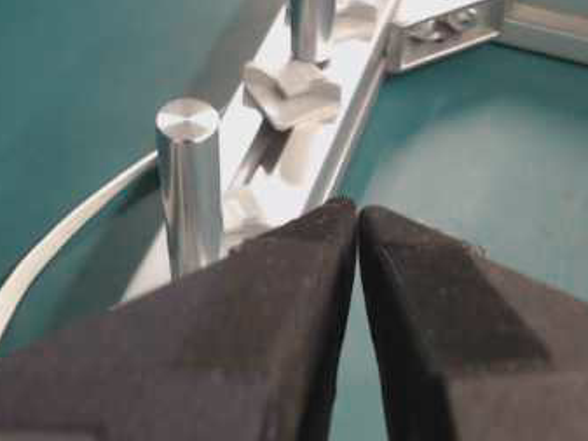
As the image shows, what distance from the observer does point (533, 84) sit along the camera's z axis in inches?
13.48

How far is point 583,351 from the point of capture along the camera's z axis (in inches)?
3.86

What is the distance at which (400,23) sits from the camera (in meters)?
0.32

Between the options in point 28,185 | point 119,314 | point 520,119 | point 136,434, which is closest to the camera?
point 136,434

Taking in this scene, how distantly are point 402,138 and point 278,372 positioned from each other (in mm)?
236

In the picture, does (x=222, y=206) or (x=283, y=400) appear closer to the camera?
(x=283, y=400)

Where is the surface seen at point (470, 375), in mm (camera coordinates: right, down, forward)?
(15, 13, 93)

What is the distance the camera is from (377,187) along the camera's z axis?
312 mm

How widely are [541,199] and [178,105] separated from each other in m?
0.13

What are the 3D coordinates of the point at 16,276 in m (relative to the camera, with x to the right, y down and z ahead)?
(-0.069, 0.014, 0.279)

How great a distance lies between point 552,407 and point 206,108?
0.466ft

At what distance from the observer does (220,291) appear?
0.12m

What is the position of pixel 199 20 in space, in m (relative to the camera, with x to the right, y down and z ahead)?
(-0.030, -0.065, 0.358)

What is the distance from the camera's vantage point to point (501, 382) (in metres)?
0.09

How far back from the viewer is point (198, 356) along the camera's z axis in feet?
0.32

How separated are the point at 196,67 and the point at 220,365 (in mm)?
254

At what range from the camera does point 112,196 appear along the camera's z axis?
11.89 inches

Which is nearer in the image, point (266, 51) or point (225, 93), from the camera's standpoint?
point (266, 51)

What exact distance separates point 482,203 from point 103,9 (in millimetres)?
140

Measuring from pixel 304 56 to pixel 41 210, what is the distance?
82 mm

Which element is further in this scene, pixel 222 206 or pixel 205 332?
pixel 222 206

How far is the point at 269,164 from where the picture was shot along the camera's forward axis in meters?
0.28

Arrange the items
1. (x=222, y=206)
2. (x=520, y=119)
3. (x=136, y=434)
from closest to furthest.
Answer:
1. (x=136, y=434)
2. (x=222, y=206)
3. (x=520, y=119)
